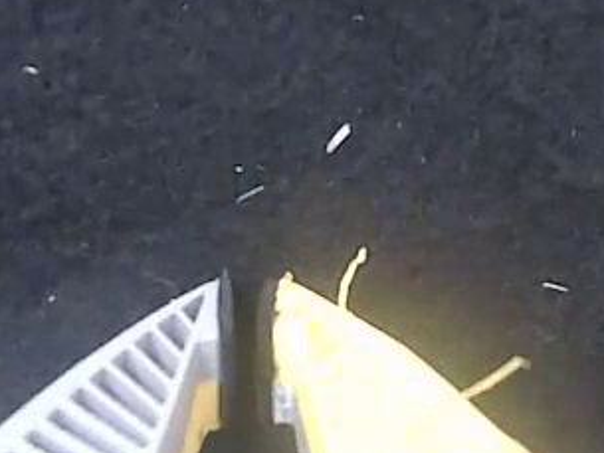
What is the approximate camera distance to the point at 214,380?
0.118 m

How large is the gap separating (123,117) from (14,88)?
1.6 centimetres

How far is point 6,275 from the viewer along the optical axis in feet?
0.439

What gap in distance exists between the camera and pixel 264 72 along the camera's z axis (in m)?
0.134

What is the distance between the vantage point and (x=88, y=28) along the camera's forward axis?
0.427 feet

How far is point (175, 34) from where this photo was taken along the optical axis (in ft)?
0.432

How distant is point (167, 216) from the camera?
13.5 cm

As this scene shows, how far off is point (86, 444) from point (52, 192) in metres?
0.046

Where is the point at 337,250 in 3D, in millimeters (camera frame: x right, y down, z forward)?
(5, 4, 139)

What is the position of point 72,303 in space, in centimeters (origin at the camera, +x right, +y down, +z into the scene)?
(-3.4, 1.1, 13.5)

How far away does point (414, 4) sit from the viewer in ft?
0.443

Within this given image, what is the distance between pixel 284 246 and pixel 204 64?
3.0 cm

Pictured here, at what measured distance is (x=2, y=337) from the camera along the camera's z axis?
0.442ft

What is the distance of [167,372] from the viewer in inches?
4.48

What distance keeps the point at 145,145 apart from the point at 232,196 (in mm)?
15

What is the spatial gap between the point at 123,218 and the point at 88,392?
0.115 ft

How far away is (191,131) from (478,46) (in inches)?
1.80

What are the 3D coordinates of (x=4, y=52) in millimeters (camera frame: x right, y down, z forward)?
(-43, -25, 129)
